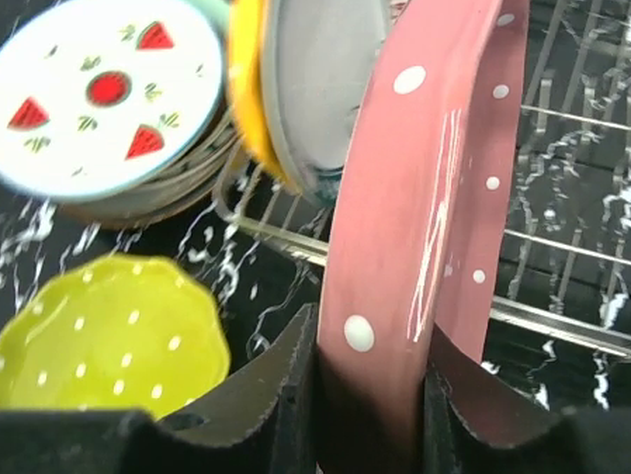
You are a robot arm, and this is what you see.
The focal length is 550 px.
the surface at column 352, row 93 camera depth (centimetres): 37.2
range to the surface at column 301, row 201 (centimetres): 46.4
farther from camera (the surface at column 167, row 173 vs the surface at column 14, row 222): surface at column 14, row 222
